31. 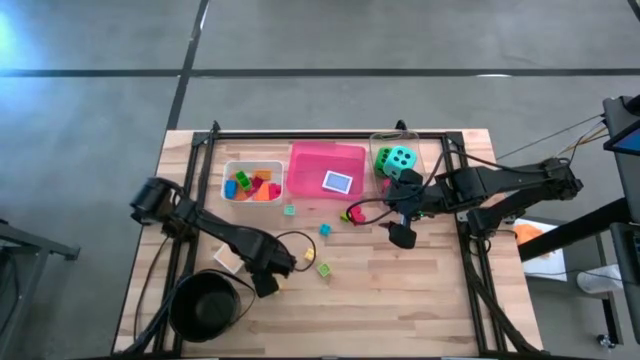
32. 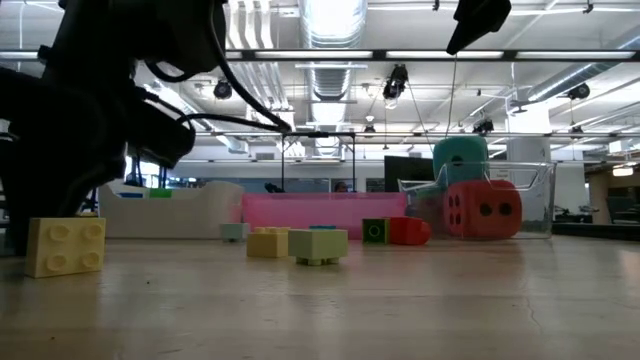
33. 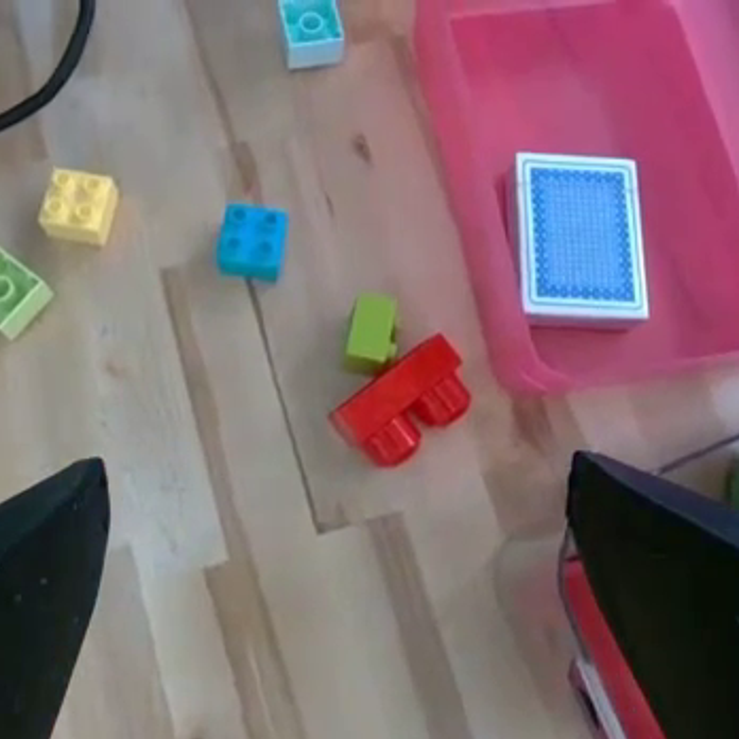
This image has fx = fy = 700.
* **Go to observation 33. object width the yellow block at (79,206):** 1.4 inches
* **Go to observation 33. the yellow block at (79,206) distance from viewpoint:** 13.9 inches
